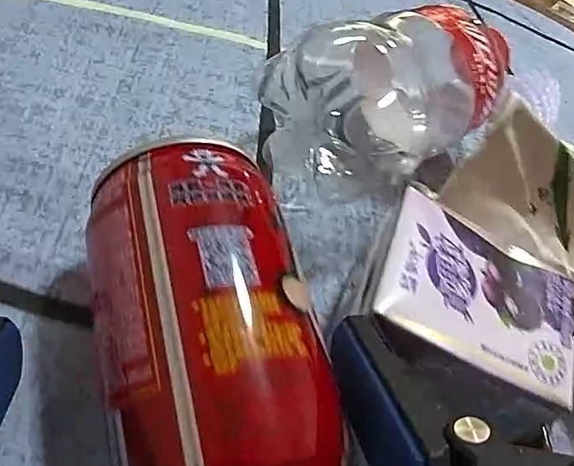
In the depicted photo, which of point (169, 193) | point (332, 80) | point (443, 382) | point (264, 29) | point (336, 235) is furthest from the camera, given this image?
point (264, 29)

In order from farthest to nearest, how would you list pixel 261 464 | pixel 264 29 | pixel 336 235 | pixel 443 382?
pixel 264 29 > pixel 336 235 > pixel 443 382 > pixel 261 464

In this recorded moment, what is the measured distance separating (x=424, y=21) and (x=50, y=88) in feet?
0.47

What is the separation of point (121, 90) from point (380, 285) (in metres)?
0.13

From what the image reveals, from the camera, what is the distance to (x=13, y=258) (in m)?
0.13

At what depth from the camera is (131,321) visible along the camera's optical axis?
3.81 inches

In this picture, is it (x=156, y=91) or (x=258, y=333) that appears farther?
(x=156, y=91)

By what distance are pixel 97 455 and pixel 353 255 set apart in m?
0.10

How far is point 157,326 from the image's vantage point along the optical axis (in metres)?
0.10

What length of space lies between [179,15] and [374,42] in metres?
0.12

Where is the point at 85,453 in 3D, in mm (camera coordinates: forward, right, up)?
(112, -46, -55)

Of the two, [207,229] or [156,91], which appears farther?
[156,91]

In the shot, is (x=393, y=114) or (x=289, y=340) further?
(x=393, y=114)

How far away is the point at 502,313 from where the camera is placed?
5.35 inches

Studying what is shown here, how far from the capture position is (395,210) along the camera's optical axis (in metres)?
0.15

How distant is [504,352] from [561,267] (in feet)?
0.20

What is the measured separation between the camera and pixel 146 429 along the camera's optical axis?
0.290 ft

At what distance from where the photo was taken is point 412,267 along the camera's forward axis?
0.438 ft

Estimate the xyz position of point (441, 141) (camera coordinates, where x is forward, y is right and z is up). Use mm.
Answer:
(162, 51, 28)

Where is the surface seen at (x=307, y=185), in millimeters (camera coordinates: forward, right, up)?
(189, 8, 17)

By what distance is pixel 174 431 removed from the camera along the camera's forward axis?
0.284 feet

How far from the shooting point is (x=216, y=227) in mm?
105

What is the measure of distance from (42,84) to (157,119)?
48mm
